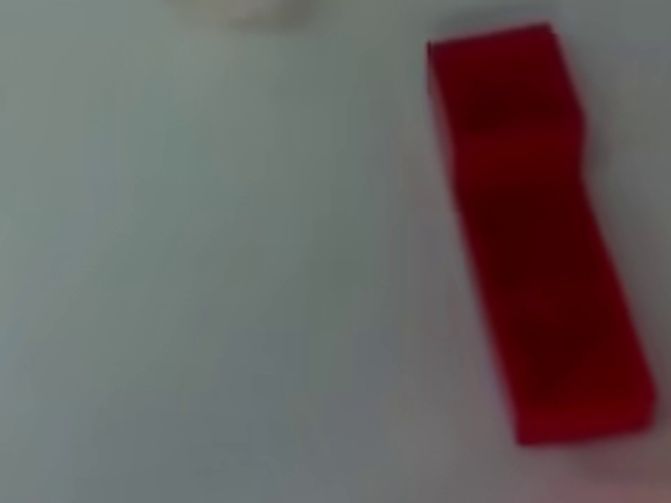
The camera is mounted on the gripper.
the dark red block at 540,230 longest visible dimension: 5.1 centimeters
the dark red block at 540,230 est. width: 1.5 centimeters
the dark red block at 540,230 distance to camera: 20.2 centimeters
